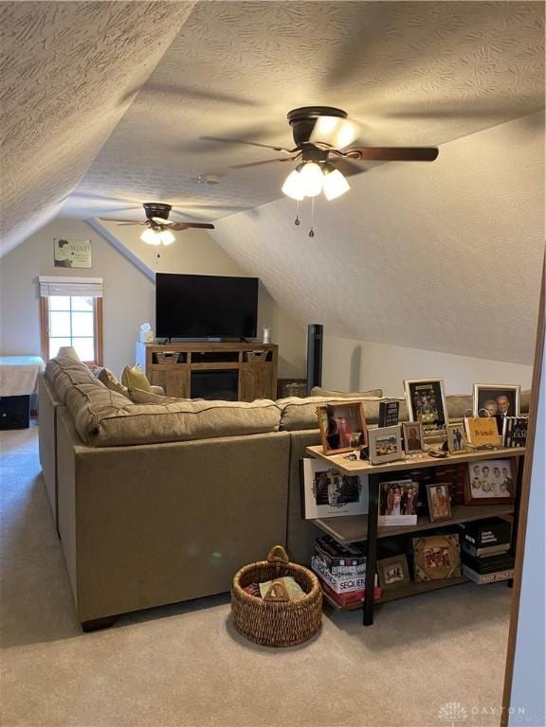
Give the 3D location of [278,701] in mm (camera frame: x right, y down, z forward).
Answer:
(19, 1240, 1954)

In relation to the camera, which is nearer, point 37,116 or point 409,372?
point 37,116

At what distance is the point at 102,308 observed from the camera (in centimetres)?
656

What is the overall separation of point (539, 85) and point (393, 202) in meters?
1.58

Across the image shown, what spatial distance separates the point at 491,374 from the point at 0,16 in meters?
4.43

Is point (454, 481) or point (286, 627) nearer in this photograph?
point (286, 627)

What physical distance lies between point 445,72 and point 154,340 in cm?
512

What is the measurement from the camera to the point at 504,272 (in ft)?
11.8

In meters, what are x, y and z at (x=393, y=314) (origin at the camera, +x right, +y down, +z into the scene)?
(1.17, -0.47, 5.17)

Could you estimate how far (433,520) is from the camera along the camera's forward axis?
103 inches

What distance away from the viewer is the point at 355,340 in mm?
6344

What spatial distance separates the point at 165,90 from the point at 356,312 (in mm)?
3647

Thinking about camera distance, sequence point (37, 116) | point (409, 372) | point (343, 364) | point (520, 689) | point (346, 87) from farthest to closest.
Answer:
point (343, 364) → point (409, 372) → point (346, 87) → point (37, 116) → point (520, 689)

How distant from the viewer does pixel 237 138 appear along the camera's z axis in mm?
3154

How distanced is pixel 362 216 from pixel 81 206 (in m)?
2.95

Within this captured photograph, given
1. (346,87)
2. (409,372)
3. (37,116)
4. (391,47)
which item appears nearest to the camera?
(37,116)

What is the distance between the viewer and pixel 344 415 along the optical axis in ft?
8.46

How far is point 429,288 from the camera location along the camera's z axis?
14.3 feet

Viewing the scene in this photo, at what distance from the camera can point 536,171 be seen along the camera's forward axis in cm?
278

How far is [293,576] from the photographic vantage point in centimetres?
251

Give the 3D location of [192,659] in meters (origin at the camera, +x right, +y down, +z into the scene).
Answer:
(-0.33, 1.20, 2.17)

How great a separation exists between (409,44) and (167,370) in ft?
16.2

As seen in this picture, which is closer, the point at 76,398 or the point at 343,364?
the point at 76,398
